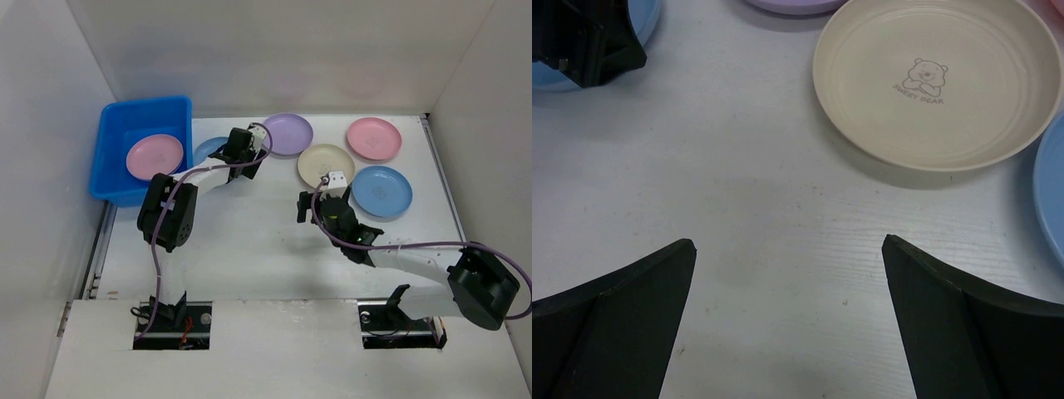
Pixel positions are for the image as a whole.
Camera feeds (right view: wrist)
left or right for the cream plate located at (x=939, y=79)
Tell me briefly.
Pretty sure it's right.
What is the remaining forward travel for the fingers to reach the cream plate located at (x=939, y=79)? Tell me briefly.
About 0.189 m along the axis.
